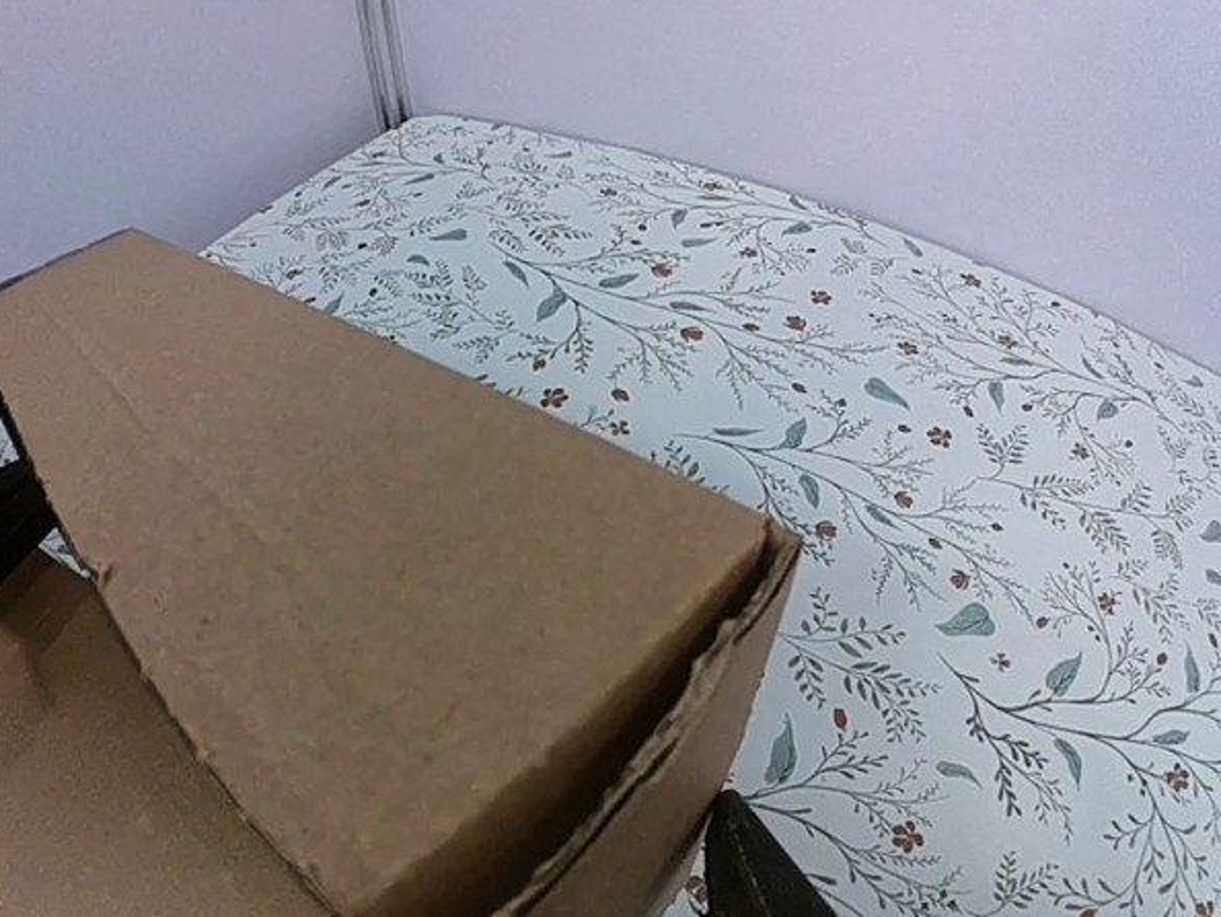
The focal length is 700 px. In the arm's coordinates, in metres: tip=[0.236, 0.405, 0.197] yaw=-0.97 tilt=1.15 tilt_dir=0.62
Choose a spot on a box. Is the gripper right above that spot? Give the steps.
Box: at (401, 669)
Spot straight below the gripper: (574, 825)
Gap right in the image ≈ -0.012 m
Gap up in the image ≈ 0.003 m
Image right, in the arm's axes = (cos(yaw), sin(yaw)) = (cos(-0.97), sin(-0.97)) = (0.565, -0.825)
Image up, in the arm's axes = (-sin(yaw), cos(yaw)) = (0.825, 0.565)
Move = gap right × image right + gap up × image up = -0.012 × (0.565, -0.825) + 0.003 × (0.825, 0.565) = (-0.004, 0.012) m
New position = tip + move = (0.236, 0.405) + (-0.004, 0.012) = (0.232, 0.417) m
Length of the move = √((-0.004)² + 0.012²) = 0.013 m
Lined up (within 0.02 m)? 0.013 < 0.02, so yes
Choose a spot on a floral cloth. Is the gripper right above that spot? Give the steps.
Floral cloth: at (981, 751)
Spot straight below the gripper: (574, 825)
Gap right in the image ≈ 0.175 m
Gap up in the image ≈ 0.050 m
Image right, in the arm's axes = (cos(yaw), sin(yaw)) = (cos(-0.97), sin(-0.97)) = (0.565, -0.825)
Image up, in the arm's axes = (-sin(yaw), cos(yaw)) = (0.825, 0.565)
Move = gap right × image right + gap up × image up = 0.175 × (0.565, -0.825) + 0.050 × (0.825, 0.565) = (0.140, -0.116) m
New position = tip + move = (0.236, 0.405) + (0.140, -0.116) = (0.376, 0.289) m
Length of the move = √(0.140² + (-0.116)²) = 0.182 m
Lined up (within 0.02 m)? 0.182 ≥ 0.02, so no
